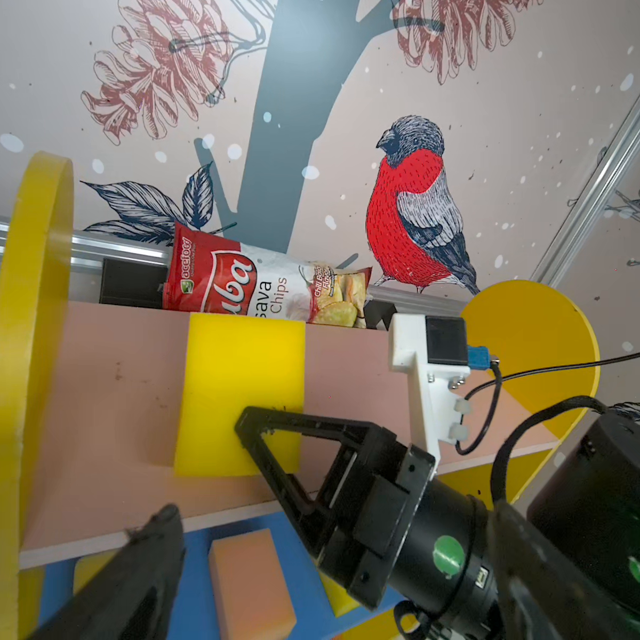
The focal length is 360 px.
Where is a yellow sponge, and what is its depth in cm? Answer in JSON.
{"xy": [245, 354], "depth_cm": 22.5}
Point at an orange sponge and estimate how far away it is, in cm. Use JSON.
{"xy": [248, 581], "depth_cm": 39.6}
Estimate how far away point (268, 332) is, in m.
0.232
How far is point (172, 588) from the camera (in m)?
0.088
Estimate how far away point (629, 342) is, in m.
0.650
